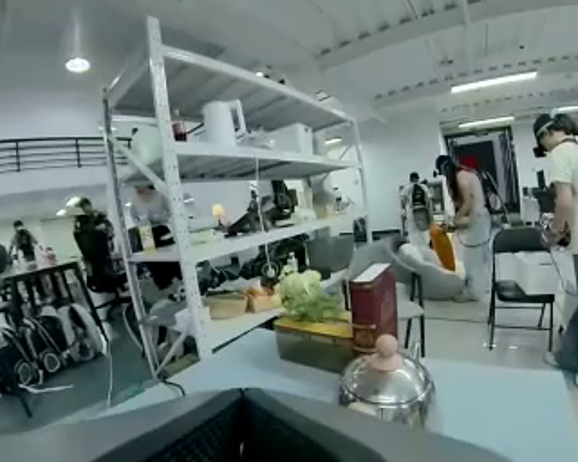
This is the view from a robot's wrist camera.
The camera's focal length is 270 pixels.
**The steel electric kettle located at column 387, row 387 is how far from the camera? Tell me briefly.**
It's about 25 cm away.

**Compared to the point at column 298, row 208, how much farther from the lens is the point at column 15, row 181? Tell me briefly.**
Looks like 245 cm.

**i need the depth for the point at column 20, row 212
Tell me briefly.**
Roughly 421 cm from the viewpoint.

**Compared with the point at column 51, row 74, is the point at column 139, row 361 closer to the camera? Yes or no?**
Yes

